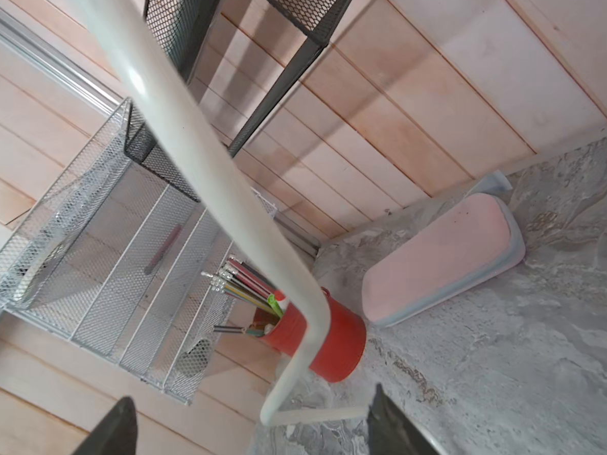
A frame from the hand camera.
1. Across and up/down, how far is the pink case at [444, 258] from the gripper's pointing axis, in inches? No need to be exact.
Move 7 inches right and 4 inches down.
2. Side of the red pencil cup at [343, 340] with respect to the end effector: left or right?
Right, as far as I can tell.
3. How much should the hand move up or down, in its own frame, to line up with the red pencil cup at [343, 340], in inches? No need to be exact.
Move 9 inches down.
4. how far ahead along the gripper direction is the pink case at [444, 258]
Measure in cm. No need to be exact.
Close to 23 centimeters.
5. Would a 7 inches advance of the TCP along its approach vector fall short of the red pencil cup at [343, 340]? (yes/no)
yes
